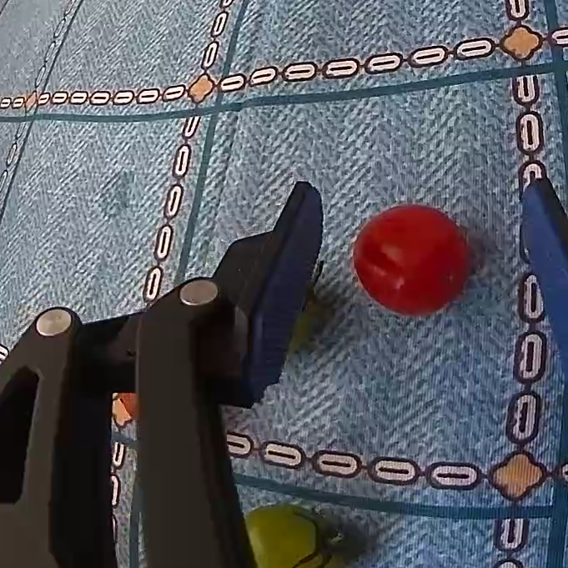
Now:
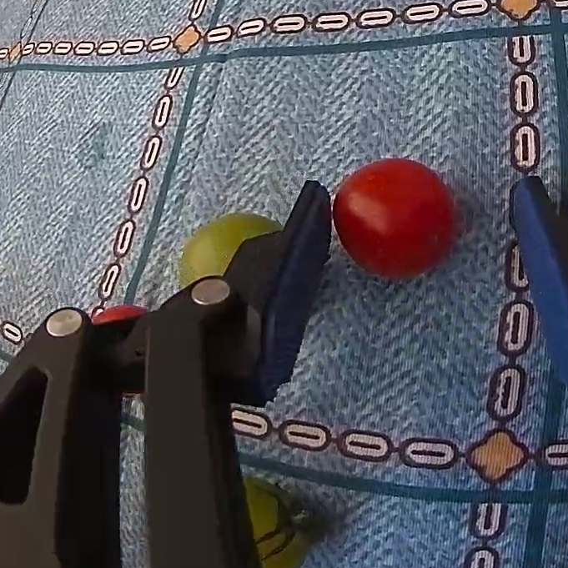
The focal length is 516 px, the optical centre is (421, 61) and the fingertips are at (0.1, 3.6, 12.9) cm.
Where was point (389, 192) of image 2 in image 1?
[404, 235]
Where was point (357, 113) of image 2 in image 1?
[371, 158]
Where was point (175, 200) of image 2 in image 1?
[200, 247]
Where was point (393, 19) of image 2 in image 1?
[400, 64]
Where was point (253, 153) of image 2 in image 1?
[273, 199]
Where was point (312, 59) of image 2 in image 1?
[324, 106]
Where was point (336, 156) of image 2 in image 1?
[353, 200]
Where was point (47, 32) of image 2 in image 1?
[61, 81]
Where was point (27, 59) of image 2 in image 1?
[44, 109]
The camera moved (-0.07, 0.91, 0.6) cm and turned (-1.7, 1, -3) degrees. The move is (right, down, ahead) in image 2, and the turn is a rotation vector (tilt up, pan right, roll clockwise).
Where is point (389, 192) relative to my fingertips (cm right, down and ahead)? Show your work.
In image 1: (404, 235)
Lens distortion: too large to triangulate
Depth: about 11.3 cm
Right of the camera = (x - centre x) * depth / focal length = (389 - 421) * 11.3 / 516 = -0.7 cm
Down from the camera = (y - centre y) * depth / focal length = (192 - 61) * 11.3 / 516 = 2.9 cm
From the fingertips = (right, down, depth) - fingertips = (-0.7, 2.9, 11.3) - (0.1, 3.6, 12.9) = (-0.8, -0.7, -1.6) cm
Would closing now pinch that exact spot? maybe
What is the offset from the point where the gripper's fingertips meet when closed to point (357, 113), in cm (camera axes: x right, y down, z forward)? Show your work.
In image 1: (371, 158)
Lens distortion: too large to triangulate
Depth: about 15.4 cm
Right of the camera = (x - centre x) * depth / focal length = (357 - 421) * 15.4 / 516 = -1.9 cm
Down from the camera = (y - centre y) * depth / focal length = (113 - 61) * 15.4 / 516 = 1.6 cm
From the fingertips = (right, down, depth) - fingertips = (-1.9, 1.6, 15.4) - (0.1, 3.6, 12.9) = (-2.0, -2.0, 2.5) cm
Would closing now pinch that exact spot? no
